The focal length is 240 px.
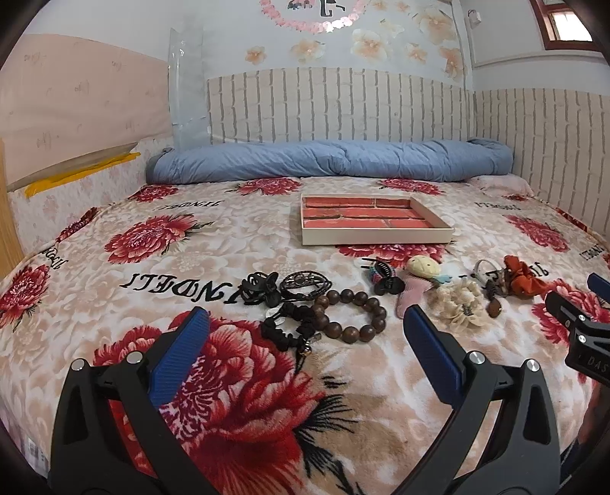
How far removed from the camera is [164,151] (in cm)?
110.9

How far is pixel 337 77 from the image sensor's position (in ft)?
3.811

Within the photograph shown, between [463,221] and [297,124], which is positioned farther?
[297,124]

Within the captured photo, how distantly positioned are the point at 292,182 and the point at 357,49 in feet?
3.354

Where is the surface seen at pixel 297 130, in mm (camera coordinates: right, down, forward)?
(-41, -680, 1319)

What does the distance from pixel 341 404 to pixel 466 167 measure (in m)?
1.194

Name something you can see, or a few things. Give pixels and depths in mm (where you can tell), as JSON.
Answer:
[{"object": "bead bracelet", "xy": [349, 310]}, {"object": "empty tray", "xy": [376, 237], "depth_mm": 440}]

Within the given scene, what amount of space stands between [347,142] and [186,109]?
1.049 m

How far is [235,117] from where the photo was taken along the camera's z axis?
1271mm

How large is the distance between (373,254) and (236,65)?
56.05 inches

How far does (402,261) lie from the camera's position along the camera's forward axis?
1.279ft

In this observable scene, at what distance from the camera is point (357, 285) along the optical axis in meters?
0.338

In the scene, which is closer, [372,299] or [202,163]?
[372,299]

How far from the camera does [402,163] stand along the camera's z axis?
0.974m

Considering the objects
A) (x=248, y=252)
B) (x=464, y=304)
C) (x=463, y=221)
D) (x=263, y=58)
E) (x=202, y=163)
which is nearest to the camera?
(x=464, y=304)

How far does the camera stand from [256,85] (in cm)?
118.2

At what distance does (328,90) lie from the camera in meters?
1.201

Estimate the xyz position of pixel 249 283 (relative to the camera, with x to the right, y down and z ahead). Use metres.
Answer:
(-0.071, 0.054, 0.297)
